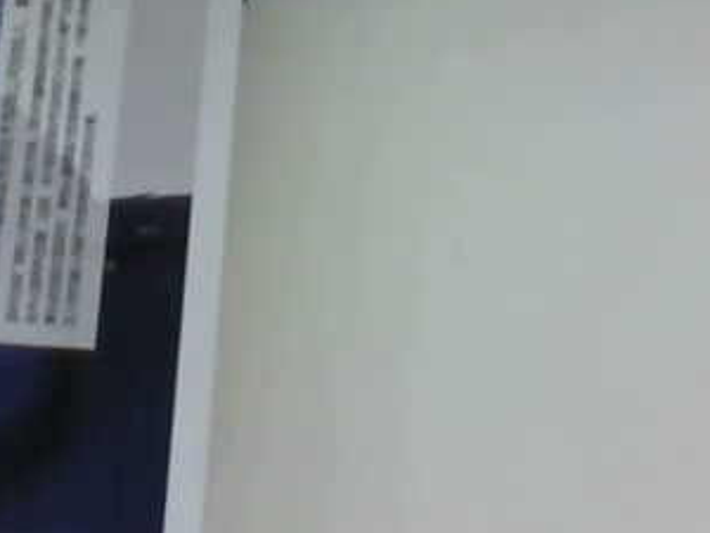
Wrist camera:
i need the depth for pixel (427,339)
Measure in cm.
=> ~38.7 cm
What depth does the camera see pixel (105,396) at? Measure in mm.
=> ~311 mm
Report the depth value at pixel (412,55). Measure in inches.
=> ~16.2 in
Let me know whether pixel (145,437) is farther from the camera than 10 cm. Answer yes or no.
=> yes
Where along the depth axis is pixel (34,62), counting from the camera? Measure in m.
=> ~0.333 m
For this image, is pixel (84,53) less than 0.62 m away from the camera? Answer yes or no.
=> yes
